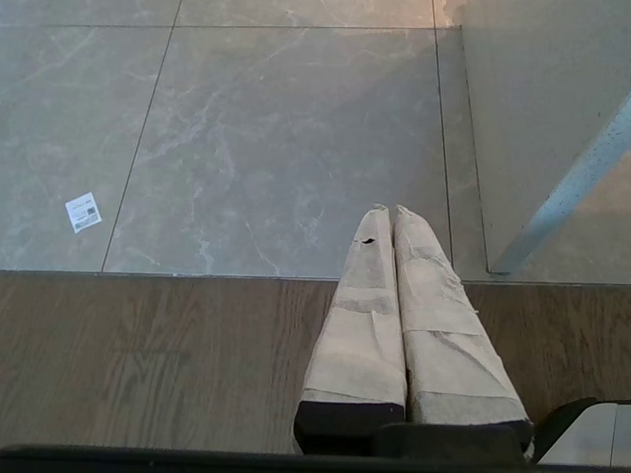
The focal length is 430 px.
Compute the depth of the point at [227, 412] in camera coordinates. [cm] 66.0
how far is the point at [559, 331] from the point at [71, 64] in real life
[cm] 114.3
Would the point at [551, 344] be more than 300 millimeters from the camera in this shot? yes
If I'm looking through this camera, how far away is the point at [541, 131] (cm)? 50.7
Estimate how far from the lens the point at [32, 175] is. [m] 0.878
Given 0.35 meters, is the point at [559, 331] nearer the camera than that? no
